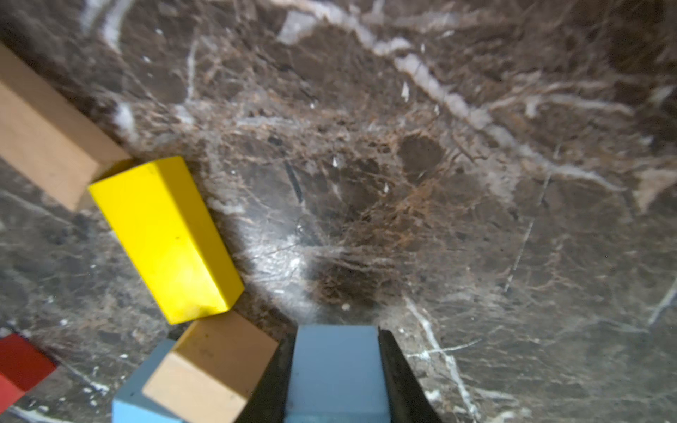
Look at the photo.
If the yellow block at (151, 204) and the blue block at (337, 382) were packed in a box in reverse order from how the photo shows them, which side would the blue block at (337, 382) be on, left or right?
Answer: Left.
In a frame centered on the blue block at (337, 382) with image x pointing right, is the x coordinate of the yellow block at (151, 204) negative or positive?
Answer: Negative.
